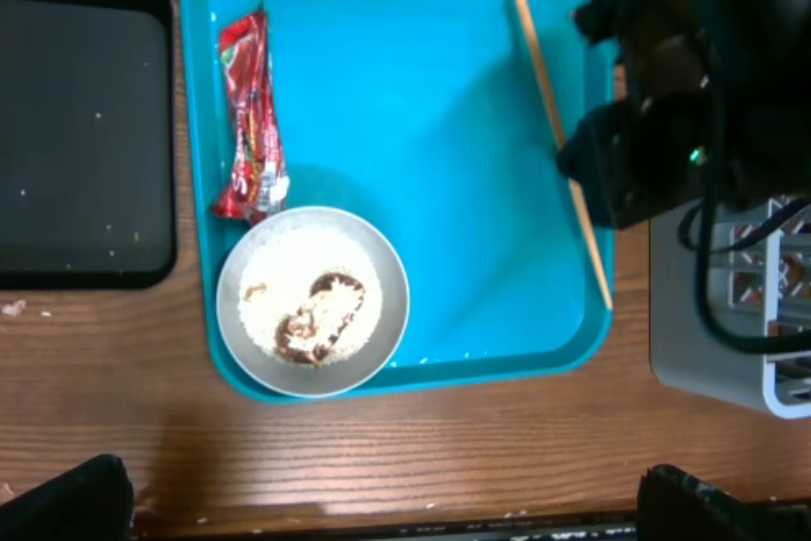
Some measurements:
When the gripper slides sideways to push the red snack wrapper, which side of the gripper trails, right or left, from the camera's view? right
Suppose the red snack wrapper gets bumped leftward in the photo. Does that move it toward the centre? no
